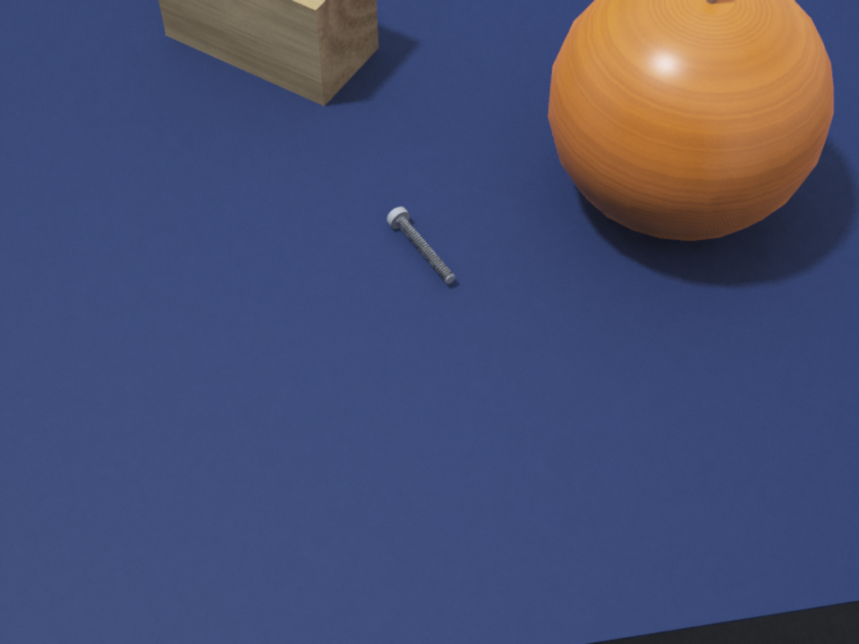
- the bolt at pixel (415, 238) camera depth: 31.9 cm.
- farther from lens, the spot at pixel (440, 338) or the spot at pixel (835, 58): The spot at pixel (835, 58).
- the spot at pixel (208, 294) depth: 31.3 cm.
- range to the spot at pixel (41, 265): 31.9 cm.
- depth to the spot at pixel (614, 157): 28.9 cm.
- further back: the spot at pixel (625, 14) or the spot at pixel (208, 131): The spot at pixel (208, 131).
